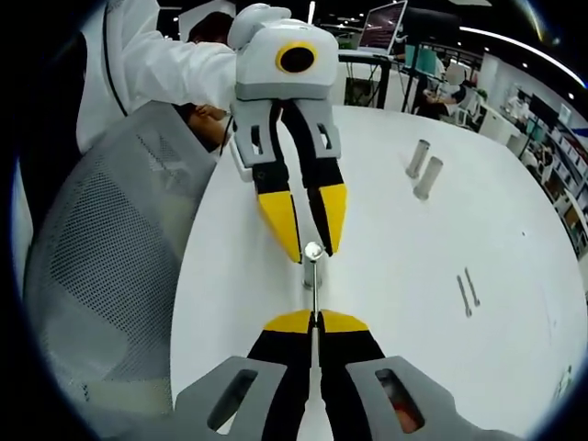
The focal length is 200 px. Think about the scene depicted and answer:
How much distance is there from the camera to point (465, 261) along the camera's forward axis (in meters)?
0.186

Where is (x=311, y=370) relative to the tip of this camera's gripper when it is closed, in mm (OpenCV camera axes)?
(1, 58, 4)

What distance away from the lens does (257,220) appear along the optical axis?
22.7 cm

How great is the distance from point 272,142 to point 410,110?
230.9cm

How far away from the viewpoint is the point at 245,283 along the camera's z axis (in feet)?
0.587

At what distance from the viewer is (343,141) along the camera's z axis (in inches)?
13.40

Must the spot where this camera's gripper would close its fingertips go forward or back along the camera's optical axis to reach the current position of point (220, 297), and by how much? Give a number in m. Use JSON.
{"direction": "forward", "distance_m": 0.043}

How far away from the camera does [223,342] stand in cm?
14.2

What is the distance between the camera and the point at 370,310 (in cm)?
16.2

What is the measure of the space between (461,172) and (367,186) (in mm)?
252

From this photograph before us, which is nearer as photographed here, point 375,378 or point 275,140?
point 375,378

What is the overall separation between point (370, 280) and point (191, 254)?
19.7 cm

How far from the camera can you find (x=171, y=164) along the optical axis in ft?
0.755

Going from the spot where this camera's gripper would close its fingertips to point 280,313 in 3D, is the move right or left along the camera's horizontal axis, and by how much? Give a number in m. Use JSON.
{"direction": "left", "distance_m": 0.026}

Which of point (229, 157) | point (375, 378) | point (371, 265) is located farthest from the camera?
point (229, 157)

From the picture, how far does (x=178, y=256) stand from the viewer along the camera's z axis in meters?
0.222

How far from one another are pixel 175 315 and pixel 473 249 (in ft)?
1.220

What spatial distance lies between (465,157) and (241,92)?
514mm

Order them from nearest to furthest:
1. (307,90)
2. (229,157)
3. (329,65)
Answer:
1. (329,65)
2. (307,90)
3. (229,157)

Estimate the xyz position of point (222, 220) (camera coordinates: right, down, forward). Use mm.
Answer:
(-102, -5, 226)

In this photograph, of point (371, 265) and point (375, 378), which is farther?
point (371, 265)

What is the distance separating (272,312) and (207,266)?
87 millimetres

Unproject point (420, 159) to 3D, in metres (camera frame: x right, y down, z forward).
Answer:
(0.178, -0.102, 0.255)

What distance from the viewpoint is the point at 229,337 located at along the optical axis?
0.145 m

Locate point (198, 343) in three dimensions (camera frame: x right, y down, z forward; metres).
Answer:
(-0.100, 0.110, 0.138)

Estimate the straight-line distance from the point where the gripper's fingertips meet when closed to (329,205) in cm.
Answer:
7.6

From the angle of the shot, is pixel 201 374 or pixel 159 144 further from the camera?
pixel 159 144
